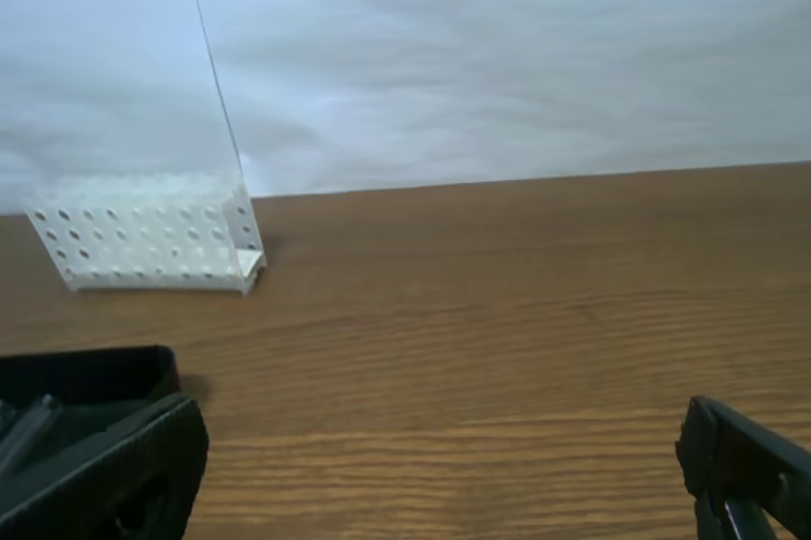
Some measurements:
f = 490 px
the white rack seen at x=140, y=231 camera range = 43.7 cm
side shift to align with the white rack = 27.5 cm to the left
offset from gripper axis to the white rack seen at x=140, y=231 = 27.5 cm to the left / 9.9 cm down
